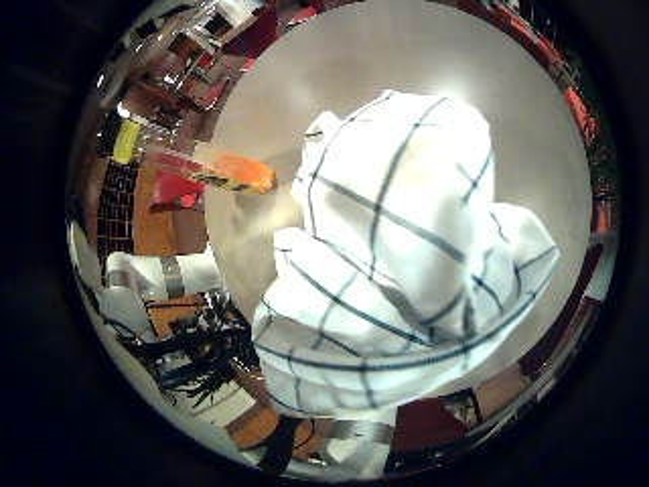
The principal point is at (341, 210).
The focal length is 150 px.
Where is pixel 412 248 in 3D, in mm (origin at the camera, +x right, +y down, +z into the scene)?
(32, 21, 66)

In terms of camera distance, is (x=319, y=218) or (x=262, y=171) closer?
(x=319, y=218)

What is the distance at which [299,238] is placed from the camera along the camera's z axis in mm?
135

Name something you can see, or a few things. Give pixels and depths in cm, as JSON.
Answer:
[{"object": "orange spray bottle", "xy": [238, 173], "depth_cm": 15.4}, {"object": "round pale table", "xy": [335, 72], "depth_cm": 19.9}]

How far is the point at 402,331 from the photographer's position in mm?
70

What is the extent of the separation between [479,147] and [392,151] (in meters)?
0.062

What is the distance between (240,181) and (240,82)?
0.380 metres

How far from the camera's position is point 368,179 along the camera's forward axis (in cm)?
8.1

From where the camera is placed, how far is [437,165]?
0.069m

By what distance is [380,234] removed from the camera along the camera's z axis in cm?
7.9

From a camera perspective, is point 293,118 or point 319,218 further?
point 293,118

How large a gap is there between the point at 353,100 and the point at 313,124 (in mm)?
75

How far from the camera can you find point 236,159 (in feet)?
0.516

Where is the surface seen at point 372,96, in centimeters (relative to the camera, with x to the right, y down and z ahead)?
(3.7, -14.0, 17.4)

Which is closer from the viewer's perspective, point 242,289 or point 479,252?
point 479,252

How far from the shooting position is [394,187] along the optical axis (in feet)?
0.233

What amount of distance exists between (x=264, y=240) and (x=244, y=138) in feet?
0.626

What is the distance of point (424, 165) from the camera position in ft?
0.226
